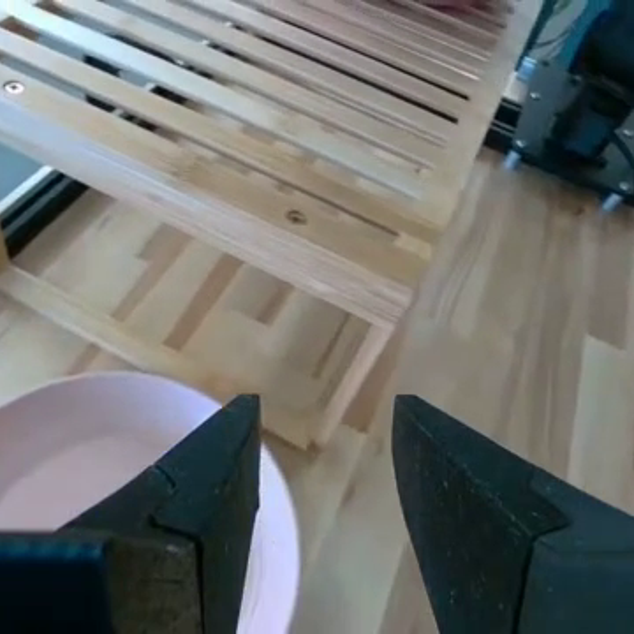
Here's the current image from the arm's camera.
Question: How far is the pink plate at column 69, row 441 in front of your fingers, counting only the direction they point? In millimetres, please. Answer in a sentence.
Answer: Depth-wise, along the approach, the pink plate at column 69, row 441 lies in front of the fingers by 194 mm.

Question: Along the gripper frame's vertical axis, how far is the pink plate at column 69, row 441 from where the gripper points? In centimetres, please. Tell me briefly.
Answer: Move 12.5 cm down.

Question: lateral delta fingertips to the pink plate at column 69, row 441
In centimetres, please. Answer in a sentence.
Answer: For the fingers to line up with the pink plate at column 69, row 441, the hand should shift 13.6 cm left.

